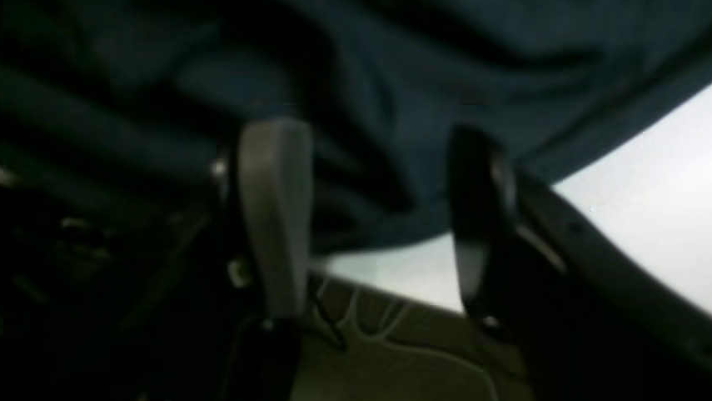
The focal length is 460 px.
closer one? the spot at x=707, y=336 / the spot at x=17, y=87 The spot at x=707, y=336
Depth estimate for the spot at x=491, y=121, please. 14.5 centimeters
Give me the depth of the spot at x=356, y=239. 14.1 centimeters
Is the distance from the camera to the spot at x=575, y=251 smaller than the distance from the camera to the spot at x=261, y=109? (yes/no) Yes
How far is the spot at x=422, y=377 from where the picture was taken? 14.5 centimeters
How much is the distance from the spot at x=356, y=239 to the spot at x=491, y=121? 5.7 centimeters
